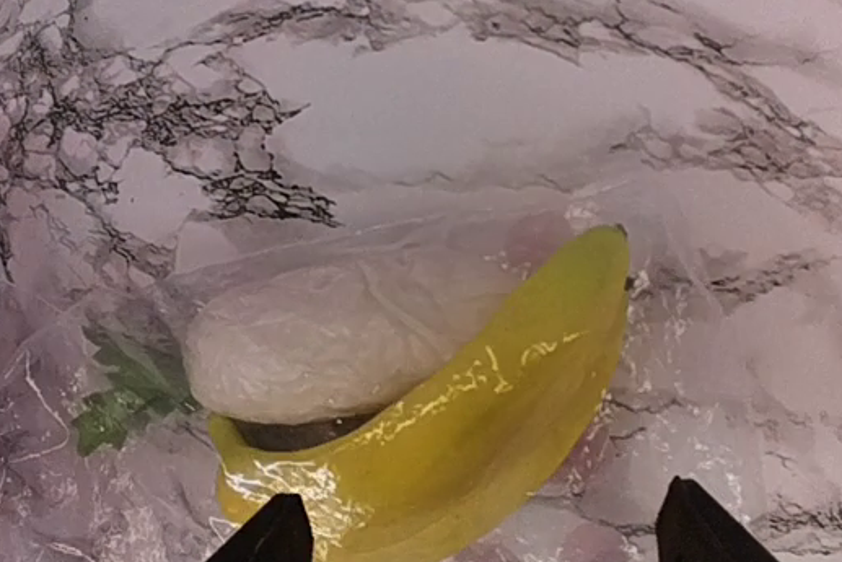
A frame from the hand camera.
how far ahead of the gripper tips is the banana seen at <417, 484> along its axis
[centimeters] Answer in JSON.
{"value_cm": 3.7}
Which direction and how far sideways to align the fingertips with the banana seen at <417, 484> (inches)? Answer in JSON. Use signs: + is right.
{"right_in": -0.7}
